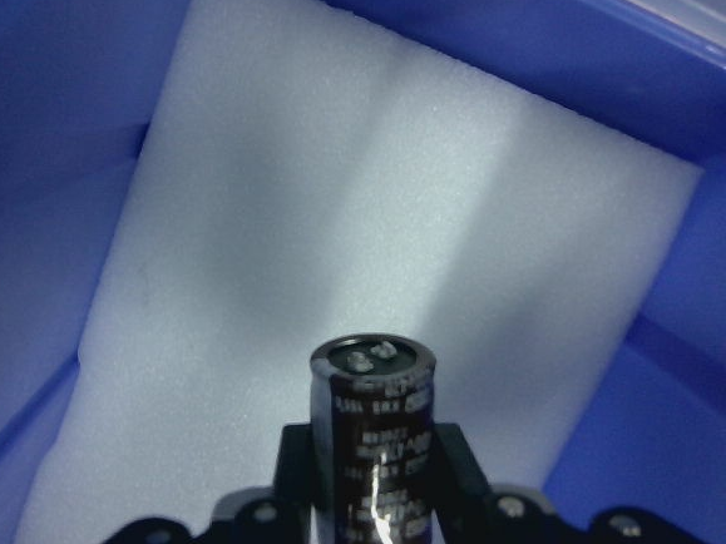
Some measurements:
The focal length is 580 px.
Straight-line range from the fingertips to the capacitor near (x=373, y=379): 45 millimetres.
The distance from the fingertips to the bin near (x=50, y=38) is 129 millimetres.
